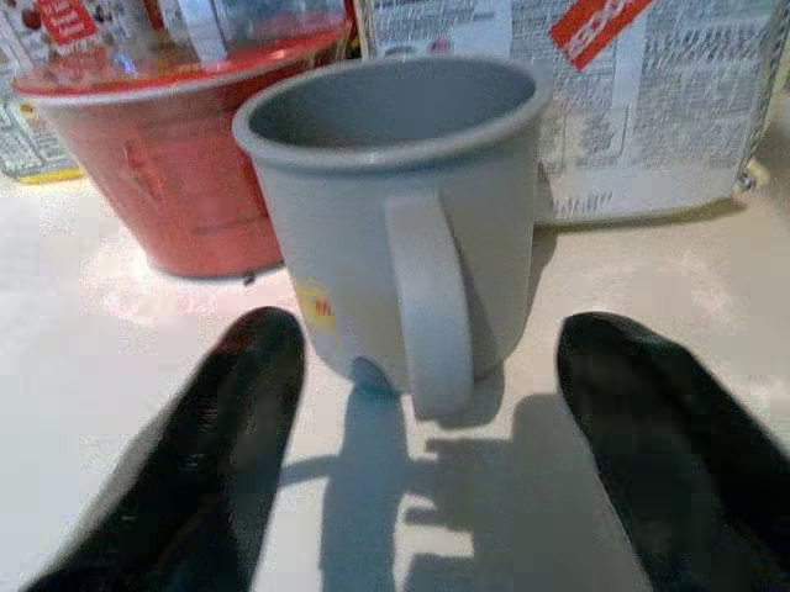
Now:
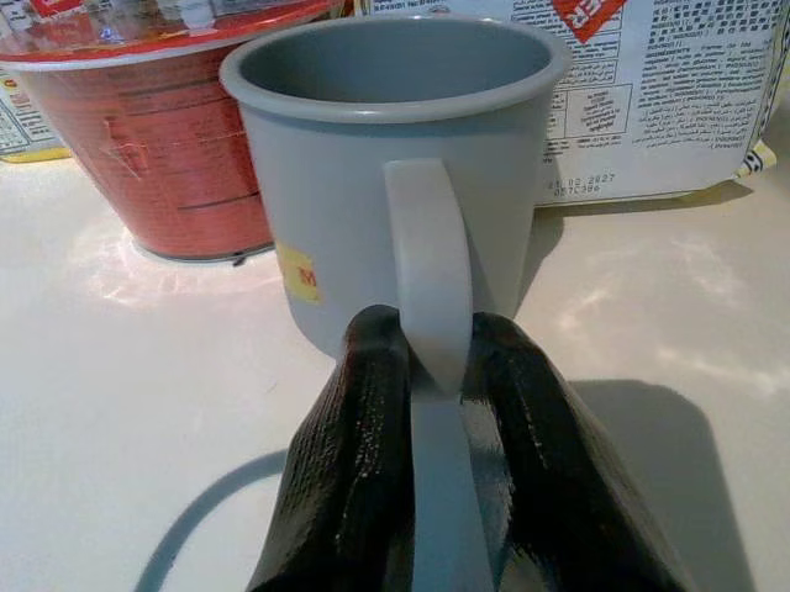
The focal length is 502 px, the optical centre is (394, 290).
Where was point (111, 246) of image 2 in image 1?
[127, 266]
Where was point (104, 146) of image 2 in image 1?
[121, 172]
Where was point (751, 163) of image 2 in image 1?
[744, 181]
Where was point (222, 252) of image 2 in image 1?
[234, 271]
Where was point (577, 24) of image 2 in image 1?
[573, 52]
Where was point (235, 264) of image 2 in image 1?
[246, 282]
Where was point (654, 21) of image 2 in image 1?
[647, 50]
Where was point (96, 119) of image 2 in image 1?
[114, 146]
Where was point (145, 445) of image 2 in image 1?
hidden
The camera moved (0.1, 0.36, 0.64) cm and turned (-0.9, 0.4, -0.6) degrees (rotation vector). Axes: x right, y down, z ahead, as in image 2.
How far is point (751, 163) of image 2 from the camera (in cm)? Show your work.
Match in image 1: (744, 181)
Lens distortion: small
Without the rotation = (744, 181) rotated by (0.9, -0.4, 0.6) degrees = (741, 177)
Parallax in y = 177 − 163 = 14 px
Pixels from centre = 177 − 290 = -113 px
Depth = (focal length × move down − pixels from centre × move ahead) ÷ parallax = (502 × 0.36 − (-113) × 0.64) ÷ 14 = (180.72 − (-72.32)) ÷ 14 = 253.04 ÷ 14 = 18.1 cm
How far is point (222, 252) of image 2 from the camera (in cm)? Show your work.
Match in image 1: (234, 271)
Lens distortion: small
Without the rotation = (234, 271) rotated by (0.9, -0.4, 0.6) degrees = (230, 261)
Parallax in y = 261 − 252 = 9 px, too small to triangulate
Depth by eye ≈ 20.2 cm
